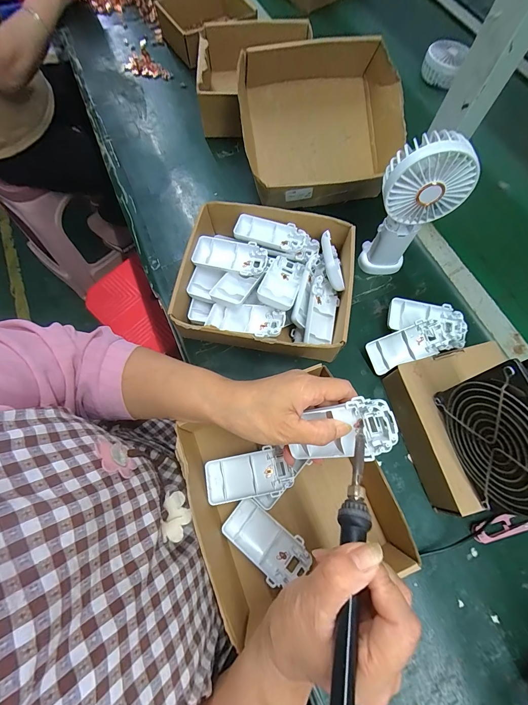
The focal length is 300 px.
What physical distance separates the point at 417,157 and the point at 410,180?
21 mm

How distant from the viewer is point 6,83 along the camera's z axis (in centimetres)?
66.4

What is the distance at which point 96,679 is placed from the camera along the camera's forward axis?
0.561 feet

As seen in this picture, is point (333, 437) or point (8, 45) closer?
point (333, 437)

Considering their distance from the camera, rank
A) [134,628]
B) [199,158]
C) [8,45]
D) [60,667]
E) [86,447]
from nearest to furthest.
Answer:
[60,667] → [134,628] → [86,447] → [199,158] → [8,45]

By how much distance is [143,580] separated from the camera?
217 mm

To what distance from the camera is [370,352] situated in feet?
1.30

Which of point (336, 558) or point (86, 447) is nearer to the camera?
point (336, 558)

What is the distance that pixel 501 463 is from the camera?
26.4 centimetres

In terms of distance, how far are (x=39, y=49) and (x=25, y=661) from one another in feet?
3.42

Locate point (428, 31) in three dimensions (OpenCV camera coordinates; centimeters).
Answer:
(51.9, -101.1, 95.9)

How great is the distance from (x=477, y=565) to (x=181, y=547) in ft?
1.04

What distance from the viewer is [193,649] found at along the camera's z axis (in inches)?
9.15

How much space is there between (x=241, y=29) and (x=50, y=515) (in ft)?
2.66

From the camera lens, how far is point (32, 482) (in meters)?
0.19

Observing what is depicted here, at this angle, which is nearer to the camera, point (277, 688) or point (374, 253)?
point (277, 688)

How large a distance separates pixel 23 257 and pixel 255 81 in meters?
1.45

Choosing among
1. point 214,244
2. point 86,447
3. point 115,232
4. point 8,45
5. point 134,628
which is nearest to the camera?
point 134,628

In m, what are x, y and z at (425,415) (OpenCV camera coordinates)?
(0.179, 0.070, 0.337)

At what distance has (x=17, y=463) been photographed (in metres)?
0.19

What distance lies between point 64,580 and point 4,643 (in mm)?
32

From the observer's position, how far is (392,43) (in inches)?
39.17

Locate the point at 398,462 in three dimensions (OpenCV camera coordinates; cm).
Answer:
(16.1, 13.2, 36.5)
